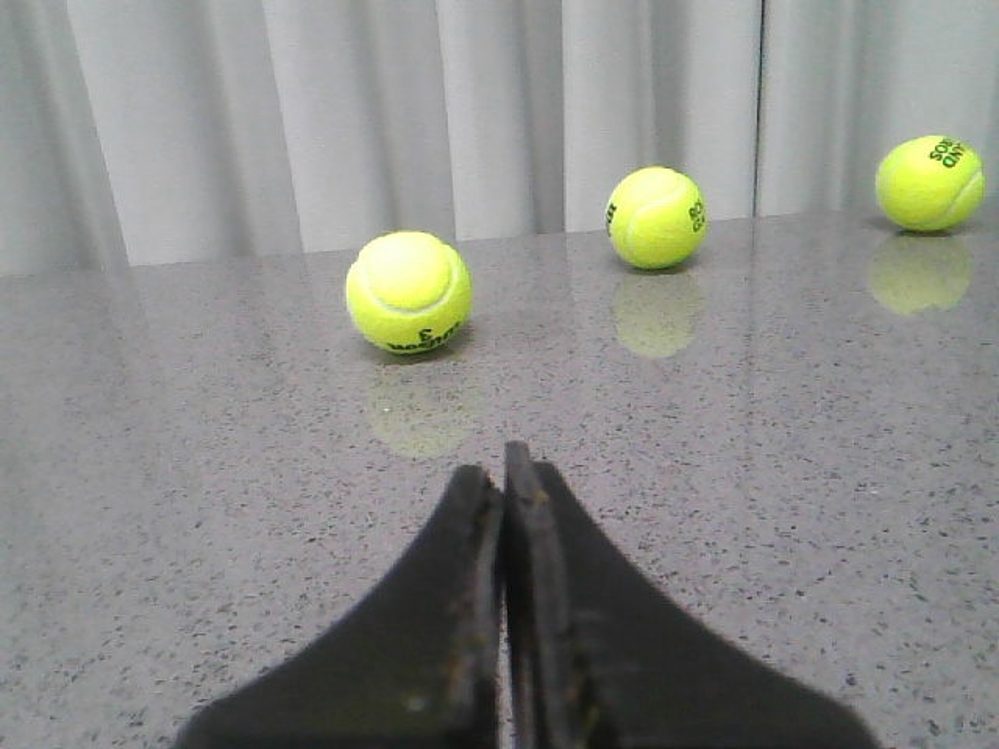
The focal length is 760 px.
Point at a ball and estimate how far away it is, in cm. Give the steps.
Pixel: (931, 180)
Endpoints: (930, 136), (930, 230)
Apparent span = 230 − 136 = 94 px
True span ≈ 6.4 cm
Depth = focal length × true span ÷ apparent span = 760 × 6.4 ÷ 94 = 51.7 cm
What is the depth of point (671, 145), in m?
0.65
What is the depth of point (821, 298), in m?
0.45
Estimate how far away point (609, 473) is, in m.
0.29
